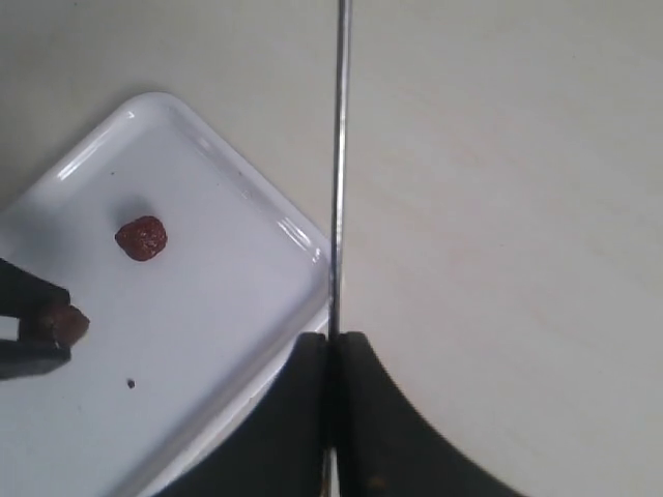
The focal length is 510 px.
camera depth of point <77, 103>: 348 mm
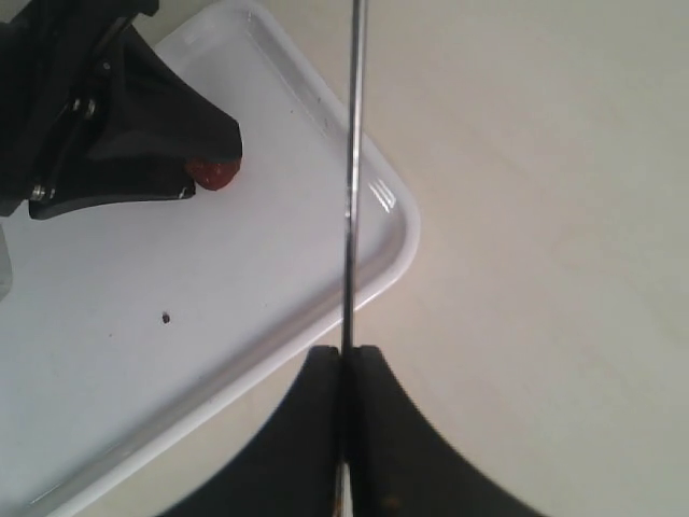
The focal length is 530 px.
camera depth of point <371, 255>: 239 mm
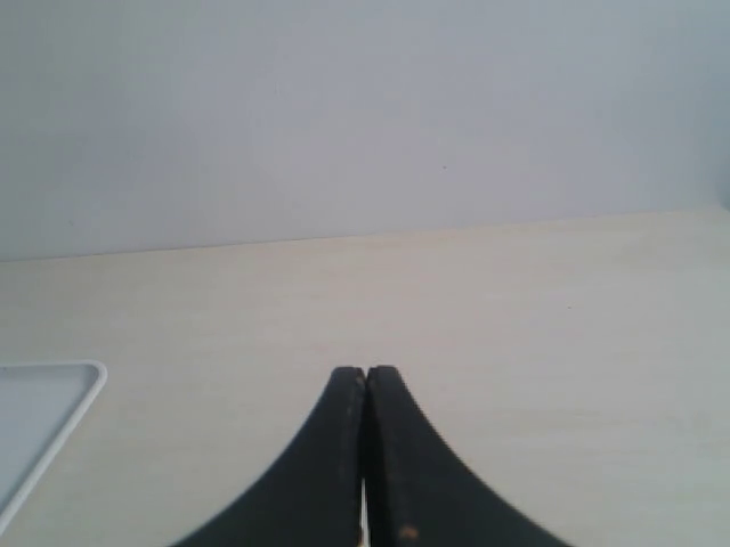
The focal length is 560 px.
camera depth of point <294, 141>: 627 mm
